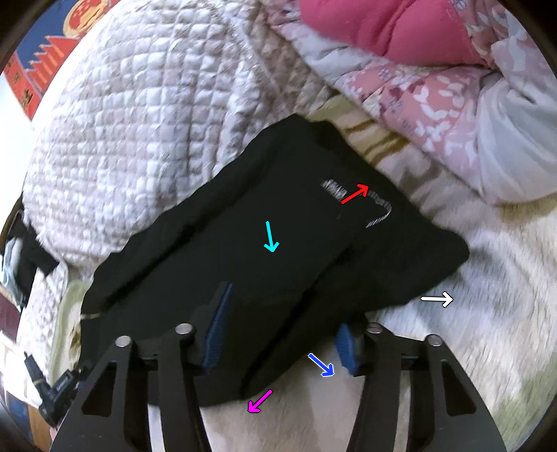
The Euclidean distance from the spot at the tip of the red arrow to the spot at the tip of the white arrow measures 0.099 metres.
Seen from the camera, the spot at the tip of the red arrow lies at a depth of 0.147 metres.
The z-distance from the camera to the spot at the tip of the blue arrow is 0.095 metres.
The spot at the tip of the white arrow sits 0.080 metres from the camera.
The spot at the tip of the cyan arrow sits 0.152 metres from the camera.
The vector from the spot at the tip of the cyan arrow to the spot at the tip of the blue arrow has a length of 0.092 metres.
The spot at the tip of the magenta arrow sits 0.103 metres from the camera.
